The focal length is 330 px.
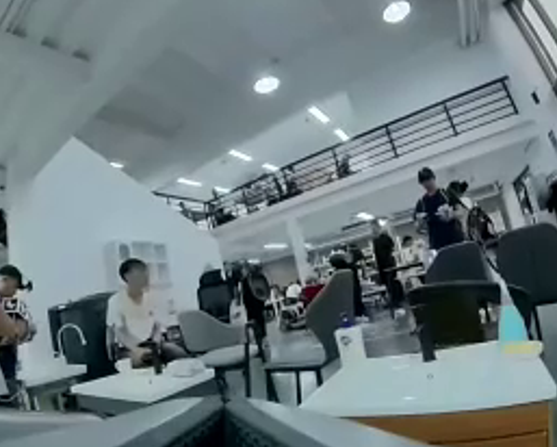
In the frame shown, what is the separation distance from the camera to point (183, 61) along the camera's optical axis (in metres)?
5.90

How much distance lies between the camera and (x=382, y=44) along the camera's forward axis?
6.42 metres

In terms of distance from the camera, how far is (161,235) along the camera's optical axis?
4.88m

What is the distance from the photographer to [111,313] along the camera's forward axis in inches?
86.32

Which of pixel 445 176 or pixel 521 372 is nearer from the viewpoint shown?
pixel 521 372

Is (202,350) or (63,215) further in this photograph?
(63,215)

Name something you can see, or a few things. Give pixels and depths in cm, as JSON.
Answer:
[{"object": "cabinet", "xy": [482, 437], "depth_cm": 57.4}]

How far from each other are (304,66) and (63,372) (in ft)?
23.16

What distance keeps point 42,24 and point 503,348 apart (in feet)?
8.61

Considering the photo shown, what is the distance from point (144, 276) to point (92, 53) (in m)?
1.66

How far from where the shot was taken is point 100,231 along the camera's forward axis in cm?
375.2

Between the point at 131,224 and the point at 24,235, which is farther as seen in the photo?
the point at 131,224

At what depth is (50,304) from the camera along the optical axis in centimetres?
270.9

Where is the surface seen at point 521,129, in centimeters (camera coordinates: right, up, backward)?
(437.7, 170.6, -521.3)

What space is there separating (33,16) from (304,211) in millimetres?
6162

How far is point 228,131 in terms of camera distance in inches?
315.64

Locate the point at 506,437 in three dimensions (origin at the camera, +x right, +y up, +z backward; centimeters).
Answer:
(49.5, -43.5, -55.0)

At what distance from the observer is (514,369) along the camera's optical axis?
67.1 cm
